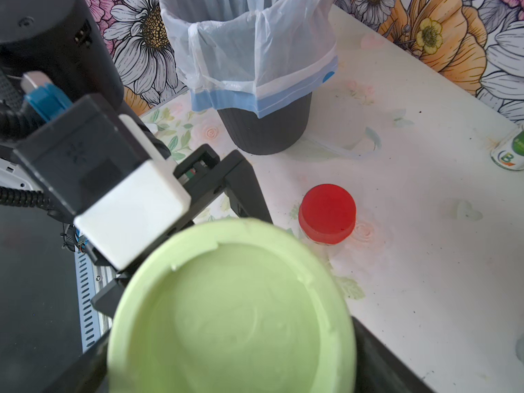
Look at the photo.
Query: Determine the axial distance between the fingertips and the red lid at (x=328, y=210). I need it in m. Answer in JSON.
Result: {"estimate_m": 0.194}
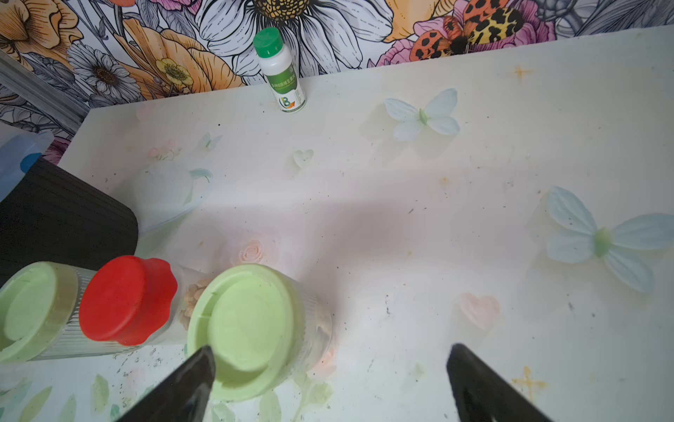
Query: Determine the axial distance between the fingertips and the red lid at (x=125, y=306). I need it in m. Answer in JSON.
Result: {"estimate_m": 0.077}
